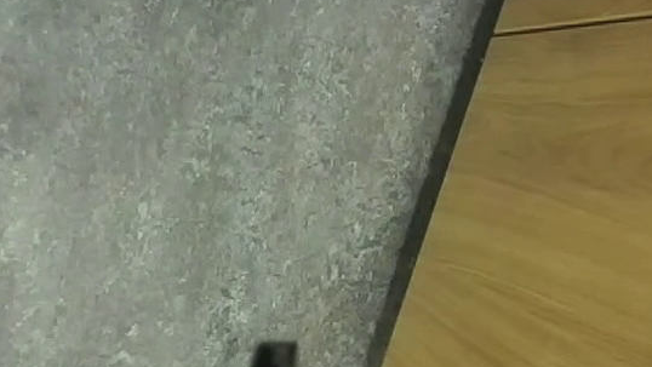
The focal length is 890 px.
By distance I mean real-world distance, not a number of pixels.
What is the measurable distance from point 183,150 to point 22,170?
0.633 feet

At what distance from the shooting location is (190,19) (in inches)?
43.72

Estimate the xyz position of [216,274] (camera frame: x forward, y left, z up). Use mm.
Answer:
(1161, 143, -120)

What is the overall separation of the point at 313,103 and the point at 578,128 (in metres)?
0.442

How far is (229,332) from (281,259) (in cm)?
12.0

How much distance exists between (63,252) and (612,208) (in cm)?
69.8

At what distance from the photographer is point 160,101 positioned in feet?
3.662

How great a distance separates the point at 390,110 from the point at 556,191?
415 mm

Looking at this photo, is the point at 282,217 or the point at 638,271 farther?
the point at 282,217

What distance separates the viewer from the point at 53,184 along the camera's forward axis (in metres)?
1.104

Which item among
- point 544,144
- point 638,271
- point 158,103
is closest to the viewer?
point 638,271

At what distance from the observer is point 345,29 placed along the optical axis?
1.152 metres

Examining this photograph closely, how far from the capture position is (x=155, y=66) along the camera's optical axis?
1109 mm

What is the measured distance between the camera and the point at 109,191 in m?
1.119

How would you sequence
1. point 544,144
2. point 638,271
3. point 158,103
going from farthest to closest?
point 158,103
point 544,144
point 638,271

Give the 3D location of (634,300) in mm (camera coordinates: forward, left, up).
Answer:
(635, -225, -86)

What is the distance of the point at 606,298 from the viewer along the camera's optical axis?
67.0cm

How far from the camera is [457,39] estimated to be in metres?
1.184

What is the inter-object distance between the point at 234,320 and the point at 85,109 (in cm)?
32.8

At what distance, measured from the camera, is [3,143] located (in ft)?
3.558

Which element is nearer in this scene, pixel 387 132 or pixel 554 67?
pixel 554 67

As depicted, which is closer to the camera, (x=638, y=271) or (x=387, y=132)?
(x=638, y=271)

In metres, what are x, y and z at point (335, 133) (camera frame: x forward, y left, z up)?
(1.168, -0.012, 0.064)
